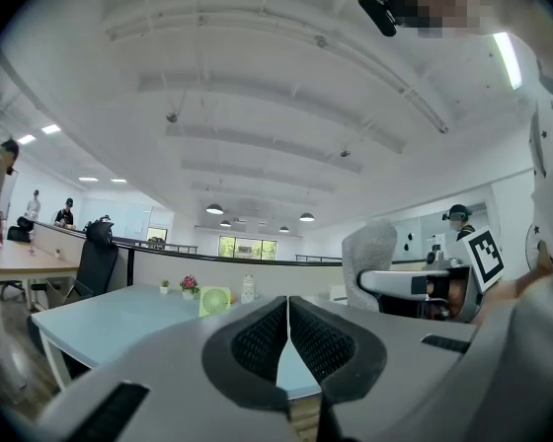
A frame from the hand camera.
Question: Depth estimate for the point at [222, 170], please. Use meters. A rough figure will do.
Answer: Around 4.39 meters.

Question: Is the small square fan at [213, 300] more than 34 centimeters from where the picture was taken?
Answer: Yep.

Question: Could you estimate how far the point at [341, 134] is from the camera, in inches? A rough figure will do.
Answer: Around 115 inches.

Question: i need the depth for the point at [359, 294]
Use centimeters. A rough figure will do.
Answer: Around 15 centimeters.

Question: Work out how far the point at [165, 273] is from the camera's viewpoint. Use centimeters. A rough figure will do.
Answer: Around 88 centimeters.

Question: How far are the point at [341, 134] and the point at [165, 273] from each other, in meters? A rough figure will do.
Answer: Around 3.80 meters.

